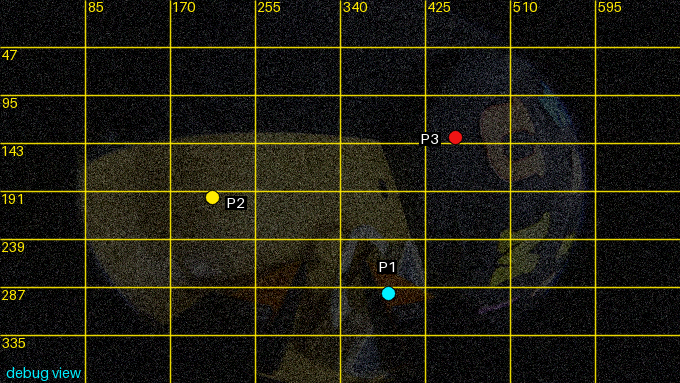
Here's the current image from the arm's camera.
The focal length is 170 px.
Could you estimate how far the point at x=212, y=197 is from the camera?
8.8 cm
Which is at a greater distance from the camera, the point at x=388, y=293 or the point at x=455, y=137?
The point at x=455, y=137
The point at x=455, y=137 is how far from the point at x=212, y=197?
53.1 cm
